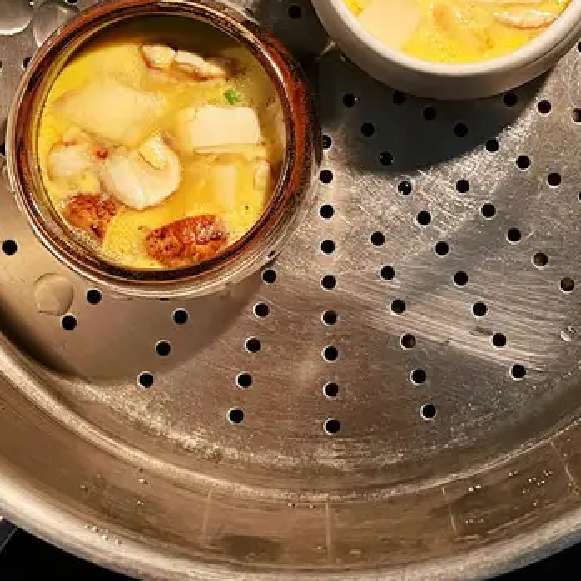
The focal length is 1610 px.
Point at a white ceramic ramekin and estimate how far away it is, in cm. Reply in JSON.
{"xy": [543, 39], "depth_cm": 43.7}
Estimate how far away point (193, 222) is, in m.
0.45
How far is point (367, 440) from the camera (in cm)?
47.4
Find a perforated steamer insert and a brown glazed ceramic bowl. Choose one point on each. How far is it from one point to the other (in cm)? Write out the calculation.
Perforated steamer insert: at (412, 183), depth ≈ 48.2 cm
Brown glazed ceramic bowl: at (287, 173), depth ≈ 44.7 cm
Offset across the image ≈ 3.7 cm
Depth offset = 48.2 - 44.7 = 3.5 cm
Distance = sqrt(offset across the image^2 + depth offset^2) = sqrt(3.7^2 + 3.5^2) = 5.1 cm
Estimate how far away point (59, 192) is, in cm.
45.4
